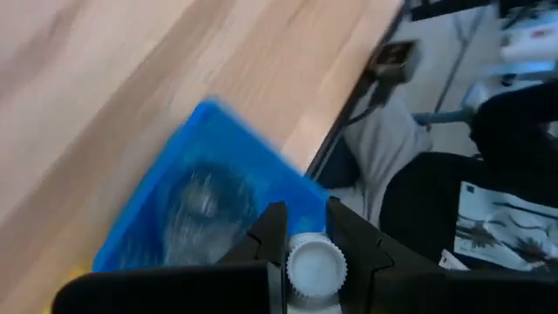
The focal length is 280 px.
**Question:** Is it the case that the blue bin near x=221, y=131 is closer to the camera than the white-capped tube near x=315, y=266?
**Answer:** No

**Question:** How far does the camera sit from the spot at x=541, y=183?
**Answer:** 0.641 m

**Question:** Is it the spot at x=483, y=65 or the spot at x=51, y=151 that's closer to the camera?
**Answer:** The spot at x=51, y=151

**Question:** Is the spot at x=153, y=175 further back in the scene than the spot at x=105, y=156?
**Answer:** No

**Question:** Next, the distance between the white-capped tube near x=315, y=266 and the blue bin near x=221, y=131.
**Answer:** 0.132 m

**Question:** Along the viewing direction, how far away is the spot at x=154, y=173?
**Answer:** 0.157 m

